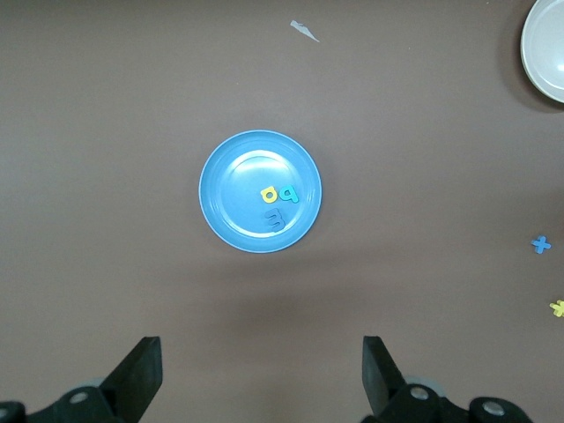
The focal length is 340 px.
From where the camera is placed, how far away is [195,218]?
57.8 centimetres

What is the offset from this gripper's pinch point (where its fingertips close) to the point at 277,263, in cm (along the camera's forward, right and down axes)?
(41.9, -0.3, 1.9)

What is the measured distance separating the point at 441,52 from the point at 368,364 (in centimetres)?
56.9

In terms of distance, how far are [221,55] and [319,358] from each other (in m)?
0.539

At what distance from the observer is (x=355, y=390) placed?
0.603m

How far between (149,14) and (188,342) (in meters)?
0.553

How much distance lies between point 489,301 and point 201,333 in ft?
1.654

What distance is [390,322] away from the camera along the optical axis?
0.591m

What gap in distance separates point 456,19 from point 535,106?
19.1 cm

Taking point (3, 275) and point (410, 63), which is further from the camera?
point (3, 275)

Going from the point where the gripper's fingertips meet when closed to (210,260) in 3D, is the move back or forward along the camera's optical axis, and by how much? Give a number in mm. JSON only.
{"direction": "forward", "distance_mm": 420}

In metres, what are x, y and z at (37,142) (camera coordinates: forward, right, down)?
(0.568, -0.415, -0.123)

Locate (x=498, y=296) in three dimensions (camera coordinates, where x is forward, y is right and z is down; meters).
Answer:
(0.586, 0.369, 0.140)

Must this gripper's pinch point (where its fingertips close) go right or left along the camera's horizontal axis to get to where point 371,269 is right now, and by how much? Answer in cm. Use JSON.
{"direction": "right", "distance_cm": 15.8}

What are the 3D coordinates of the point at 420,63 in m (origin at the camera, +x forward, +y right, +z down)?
(0.552, 0.221, -0.246)

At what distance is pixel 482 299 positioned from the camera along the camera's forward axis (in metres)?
0.587

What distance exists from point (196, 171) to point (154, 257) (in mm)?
165

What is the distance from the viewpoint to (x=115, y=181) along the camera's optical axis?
573mm

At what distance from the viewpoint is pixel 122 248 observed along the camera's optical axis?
583 millimetres

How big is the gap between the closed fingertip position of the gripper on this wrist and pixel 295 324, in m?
0.448

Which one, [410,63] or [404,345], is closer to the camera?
[410,63]

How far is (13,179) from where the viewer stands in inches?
22.60

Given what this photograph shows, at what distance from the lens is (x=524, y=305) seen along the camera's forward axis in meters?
0.587

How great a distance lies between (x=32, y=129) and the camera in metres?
0.566
